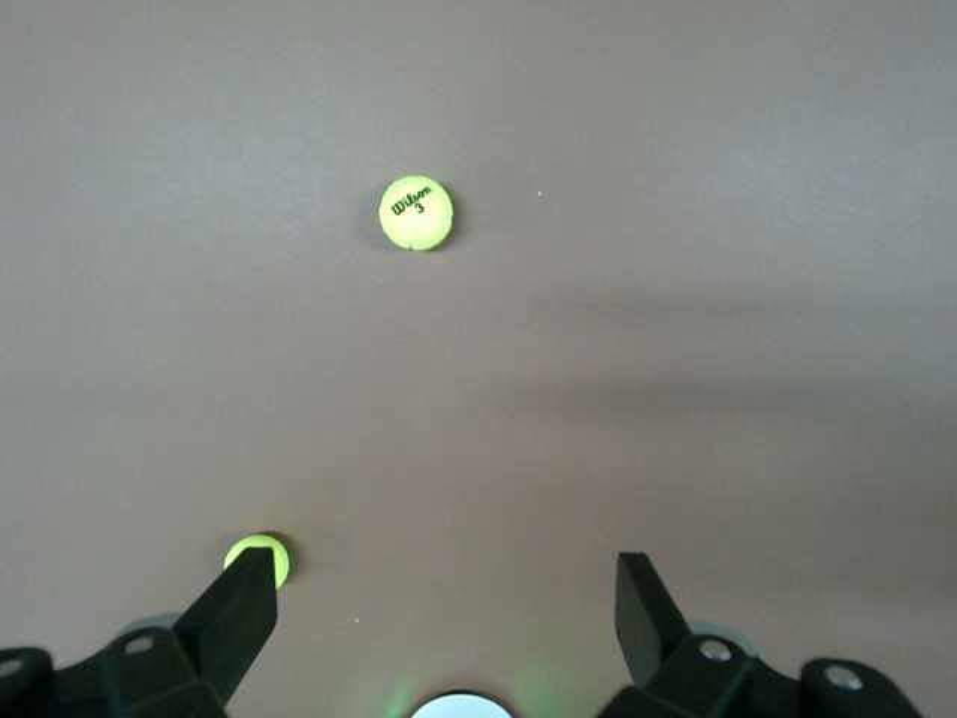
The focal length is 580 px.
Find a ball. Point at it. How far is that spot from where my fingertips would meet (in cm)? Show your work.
Where the fingertips would meet: pixel (446, 584), depth ≈ 16.4 cm
Ball: pixel (416, 202), depth ≈ 52.0 cm
Ahead = object depth - fingertip depth = 52.0 - 16.4 = 35.6 cm
Right of the fingertips ≈ -5.0 cm
Down from the fingertips ≈ -20.8 cm
Distance = sqrt(ahead^2 + right^2 + down^2) = sqrt(35.6^2 + (-5.0)^2 + (-20.8)^2) = 41.5 cm
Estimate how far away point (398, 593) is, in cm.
67.9
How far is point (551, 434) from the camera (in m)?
0.636
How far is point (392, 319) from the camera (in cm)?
60.6
